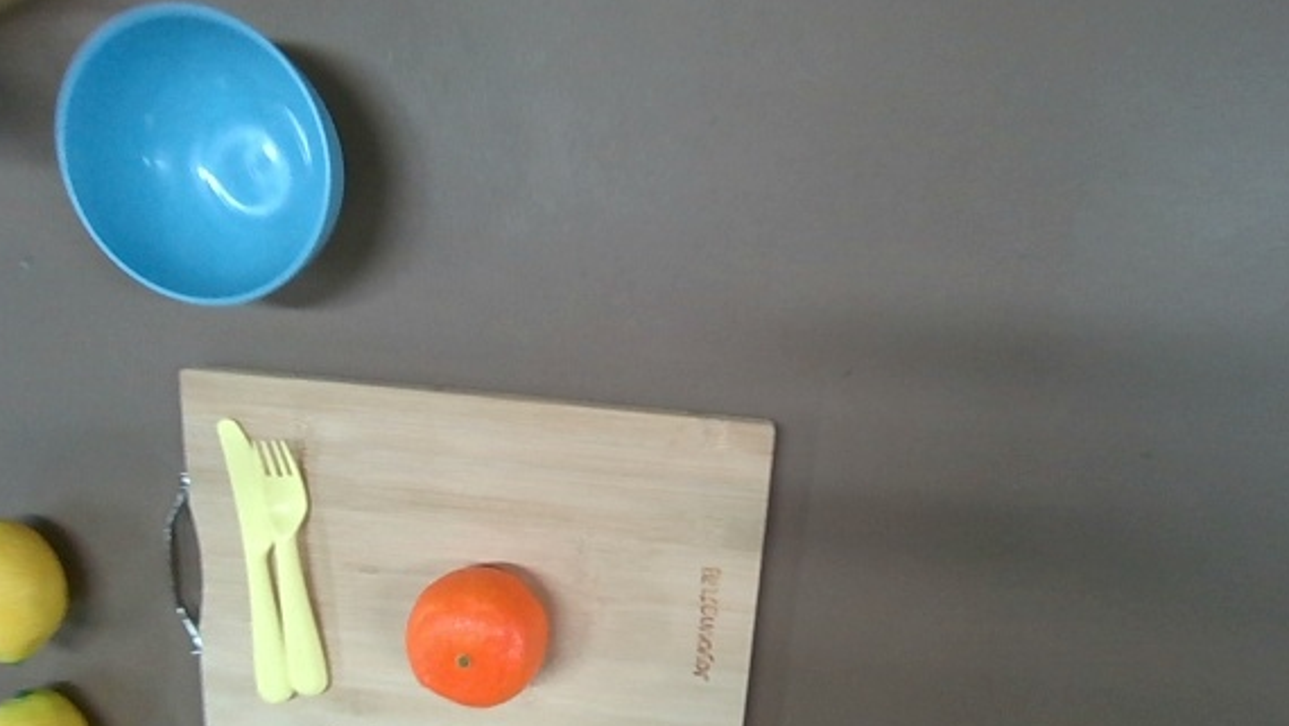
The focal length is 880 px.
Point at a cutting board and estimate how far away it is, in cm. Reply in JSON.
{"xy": [629, 512], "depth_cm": 48.8}
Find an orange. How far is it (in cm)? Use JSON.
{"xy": [478, 629], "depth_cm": 45.3}
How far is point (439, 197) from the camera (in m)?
0.462
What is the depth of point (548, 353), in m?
0.479
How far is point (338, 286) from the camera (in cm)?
47.7
